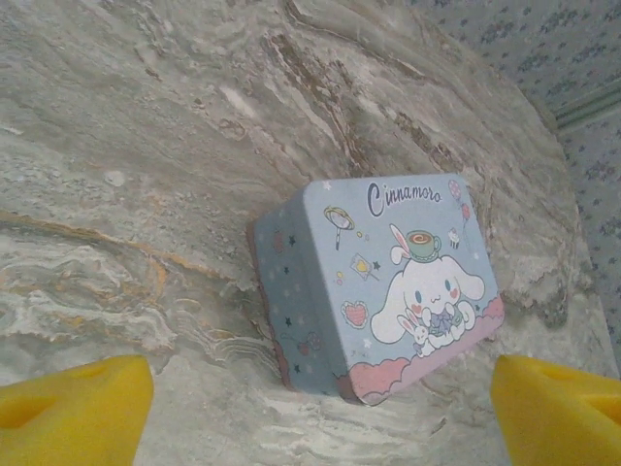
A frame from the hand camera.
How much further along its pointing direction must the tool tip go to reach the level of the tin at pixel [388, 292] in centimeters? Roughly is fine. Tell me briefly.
Around 12 cm to go.
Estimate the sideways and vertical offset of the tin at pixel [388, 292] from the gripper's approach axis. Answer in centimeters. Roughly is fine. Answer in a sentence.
The gripper should go 4 cm to the right and 6 cm down.
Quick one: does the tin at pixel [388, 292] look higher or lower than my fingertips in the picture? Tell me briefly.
In the picture, the tin at pixel [388, 292] appears higher than the fingertips.
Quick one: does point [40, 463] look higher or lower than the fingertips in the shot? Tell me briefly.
Point [40, 463] is lower in the shot.
